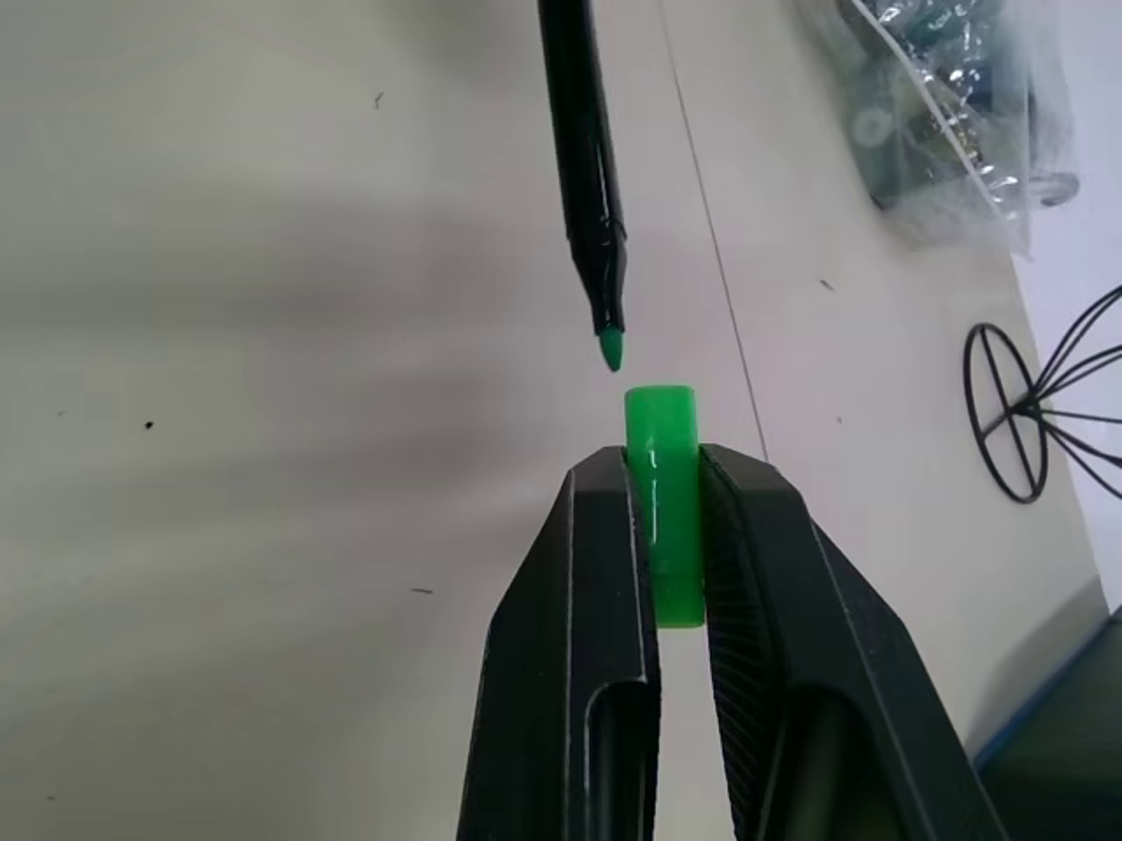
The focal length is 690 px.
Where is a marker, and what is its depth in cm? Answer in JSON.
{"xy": [582, 158], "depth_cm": 13.3}
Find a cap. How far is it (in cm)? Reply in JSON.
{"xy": [665, 459], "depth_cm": 9.3}
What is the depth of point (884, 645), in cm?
6.3
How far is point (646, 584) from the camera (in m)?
0.07
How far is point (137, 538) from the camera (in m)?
0.15
